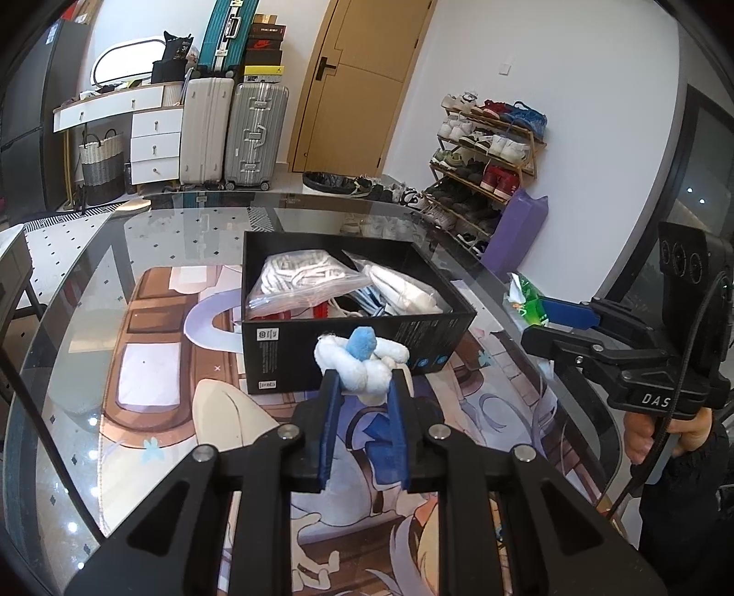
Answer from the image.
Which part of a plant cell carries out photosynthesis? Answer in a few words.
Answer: The chloroplast
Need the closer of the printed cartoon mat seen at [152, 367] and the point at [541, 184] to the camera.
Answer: the printed cartoon mat seen at [152, 367]
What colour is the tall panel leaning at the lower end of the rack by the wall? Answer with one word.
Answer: Purple
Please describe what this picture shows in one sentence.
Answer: A gripper holds a soft white and blue object in front of an open black box of bagged items on a glass table, while a second gripper is held in a hand on the right.
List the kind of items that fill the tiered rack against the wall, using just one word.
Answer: Shoes
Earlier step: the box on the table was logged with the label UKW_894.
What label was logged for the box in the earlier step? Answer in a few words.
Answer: UKW_894
